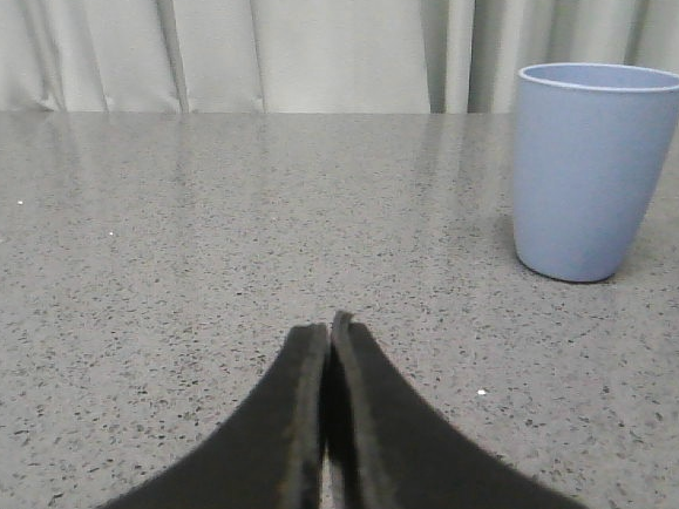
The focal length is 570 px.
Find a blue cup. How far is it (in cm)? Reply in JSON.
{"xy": [595, 170], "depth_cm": 27.2}
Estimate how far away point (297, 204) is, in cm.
41.4
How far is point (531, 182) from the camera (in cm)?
29.8
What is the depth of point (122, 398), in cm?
22.7
